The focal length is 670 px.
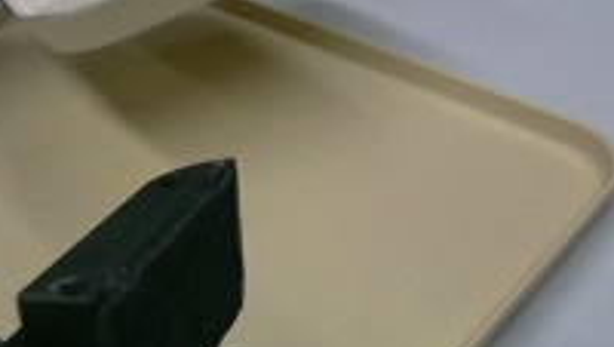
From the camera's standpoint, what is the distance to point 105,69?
1.292 ft

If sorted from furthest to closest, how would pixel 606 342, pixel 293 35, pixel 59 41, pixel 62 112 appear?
pixel 293 35, pixel 62 112, pixel 59 41, pixel 606 342

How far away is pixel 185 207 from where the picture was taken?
0.082 metres

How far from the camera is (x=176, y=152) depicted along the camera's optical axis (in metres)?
0.323

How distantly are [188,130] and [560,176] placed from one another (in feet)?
0.578

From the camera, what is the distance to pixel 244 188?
295 mm

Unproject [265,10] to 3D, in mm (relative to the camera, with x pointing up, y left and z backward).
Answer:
(99, 24, -412)

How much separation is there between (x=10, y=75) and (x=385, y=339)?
0.280 meters

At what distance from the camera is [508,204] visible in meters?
0.265

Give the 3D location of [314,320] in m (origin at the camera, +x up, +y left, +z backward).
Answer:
(-0.050, -0.004, -0.234)

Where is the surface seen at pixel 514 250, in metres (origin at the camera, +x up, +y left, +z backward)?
(-0.029, -0.078, -0.245)

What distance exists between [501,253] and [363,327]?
60 millimetres

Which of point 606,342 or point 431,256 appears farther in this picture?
point 431,256

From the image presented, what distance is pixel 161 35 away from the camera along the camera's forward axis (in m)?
0.422

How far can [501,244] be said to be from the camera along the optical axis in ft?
0.815

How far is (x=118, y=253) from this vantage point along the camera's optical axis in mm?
73

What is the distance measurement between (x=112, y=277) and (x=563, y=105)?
29.9cm

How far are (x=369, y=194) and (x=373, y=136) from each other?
0.041 m

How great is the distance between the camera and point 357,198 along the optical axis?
28.0cm

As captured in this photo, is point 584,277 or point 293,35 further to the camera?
point 293,35

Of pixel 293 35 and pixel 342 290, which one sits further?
pixel 293 35

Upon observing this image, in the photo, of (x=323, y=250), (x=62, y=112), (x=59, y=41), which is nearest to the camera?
(x=323, y=250)

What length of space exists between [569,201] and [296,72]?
0.553 feet
